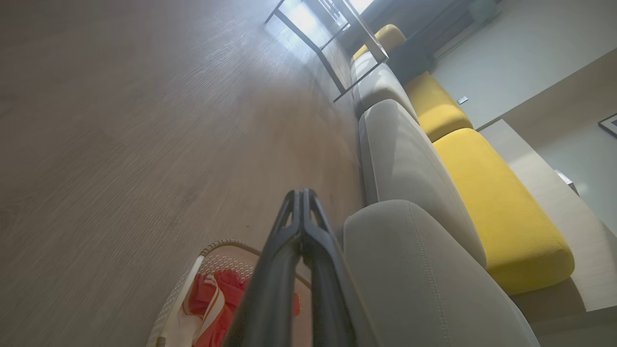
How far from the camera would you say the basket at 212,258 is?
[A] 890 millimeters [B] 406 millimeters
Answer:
B
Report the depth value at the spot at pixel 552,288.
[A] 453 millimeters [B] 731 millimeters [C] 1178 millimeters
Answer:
C
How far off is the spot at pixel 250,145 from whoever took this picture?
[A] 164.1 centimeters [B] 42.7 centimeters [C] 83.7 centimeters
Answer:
C
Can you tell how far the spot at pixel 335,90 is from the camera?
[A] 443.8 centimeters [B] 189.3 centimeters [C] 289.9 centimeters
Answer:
B
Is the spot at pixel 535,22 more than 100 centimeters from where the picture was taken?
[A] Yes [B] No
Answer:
A
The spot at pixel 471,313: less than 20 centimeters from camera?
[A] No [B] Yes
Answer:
A
